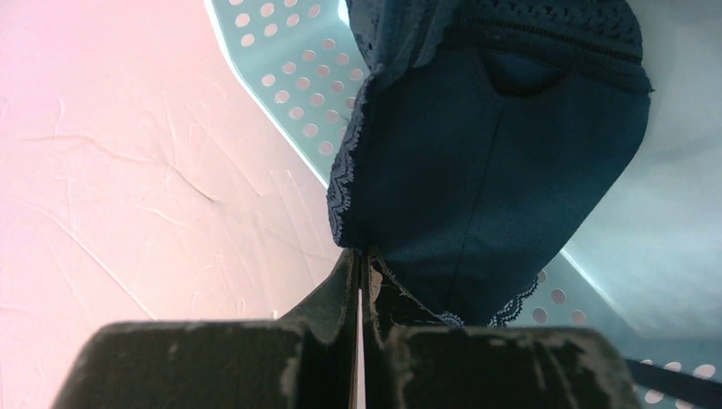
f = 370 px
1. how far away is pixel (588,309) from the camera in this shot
~0.20 m
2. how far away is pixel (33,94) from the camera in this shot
~0.26 m
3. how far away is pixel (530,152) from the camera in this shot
~0.14 m
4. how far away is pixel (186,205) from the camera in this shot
~0.23 m
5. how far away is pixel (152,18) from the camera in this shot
~0.30 m
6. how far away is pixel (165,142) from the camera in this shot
~0.25 m
